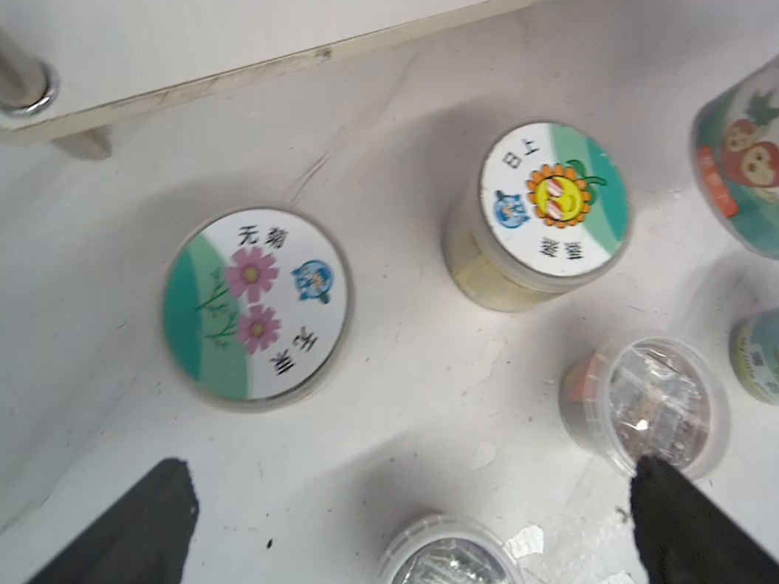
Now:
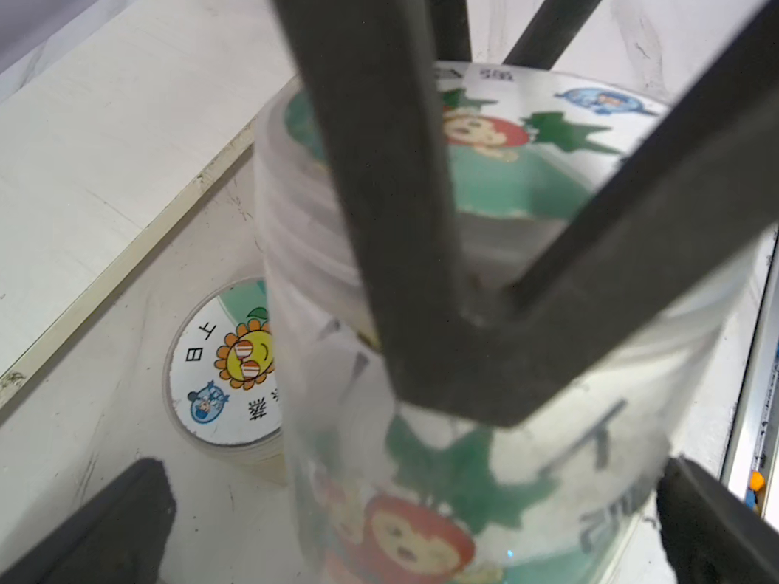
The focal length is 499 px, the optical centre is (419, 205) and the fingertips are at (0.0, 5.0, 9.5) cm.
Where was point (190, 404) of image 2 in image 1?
[495, 201]
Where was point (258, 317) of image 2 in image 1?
[574, 168]
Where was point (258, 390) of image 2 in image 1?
[556, 232]
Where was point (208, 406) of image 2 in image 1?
[510, 213]
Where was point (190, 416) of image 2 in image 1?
[493, 211]
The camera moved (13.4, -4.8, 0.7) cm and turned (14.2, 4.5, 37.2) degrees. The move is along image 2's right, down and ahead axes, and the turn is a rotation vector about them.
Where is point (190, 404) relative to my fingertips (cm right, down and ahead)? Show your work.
Match in image 1: (495, 201)
Lens distortion: small
Corrected for the turn = (495, 201) rotated by (-14.2, -4.5, -37.2) degrees = (480, 284)
Shift in x = 480 - 190 = 290 px
Pixels from centre = 480 - 419 = 61 px
Depth = (focal length · move right - pixels from centre · move ahead) / shift = (499 · 13.4 - 61 · 0.7) / 290 = (6686.6 - 42.7) / 290 = 6643.9 / 290 = 22.9 cm
Right of the camera ≈ -10.5 cm
Down from the camera ≈ 8.6 cm
Offset = (right, down, depth) - fingertips = (-10.5, 8.6, 22.9) - (0.0, 5.0, 9.5) = (-10.5, 3.6, 13.4) cm
Between the fingers? no
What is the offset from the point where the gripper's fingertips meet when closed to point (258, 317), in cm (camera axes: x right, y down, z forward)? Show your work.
Match in image 1: (574, 168)
Lens distortion: small
Corrected for the turn = (574, 168) rotated by (-14.2, -4.5, -37.2) degrees = (519, 211)
Shift in x = 519 - 258 = 261 px
Pixels from centre = 519 - 419 = 100 px
Depth = (focal length · move right - pixels from centre · move ahead) / shift = (499 · 13.4 - 100 · 0.7) / 261 = (6686.6 - 70) / 261 = 6616.6 / 261 = 25.4 cm
Right of the camera ≈ -8.2 cm
Down from the camera ≈ 5.4 cm
Offset = (right, down, depth) - fingertips = (-8.2, 5.4, 25.4) - (0.0, 5.0, 9.5) = (-8.2, 0.4, 15.9) cm
Between the fingers? no
